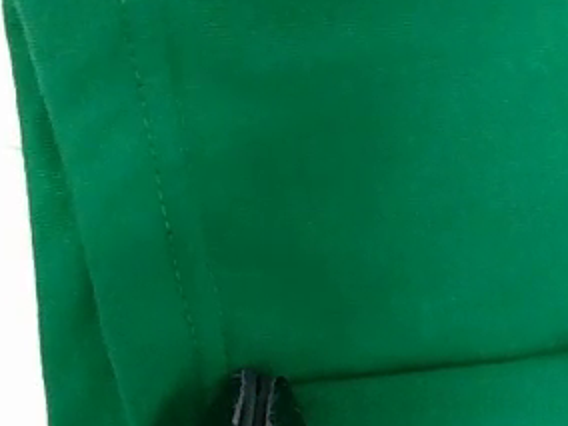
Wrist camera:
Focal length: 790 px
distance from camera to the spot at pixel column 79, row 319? 13.8 cm
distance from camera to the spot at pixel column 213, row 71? 12.9 cm
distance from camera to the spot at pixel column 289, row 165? 13.2 cm
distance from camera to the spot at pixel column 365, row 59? 13.0 cm
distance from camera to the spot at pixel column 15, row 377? 14.2 cm
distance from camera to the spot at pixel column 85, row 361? 14.0 cm
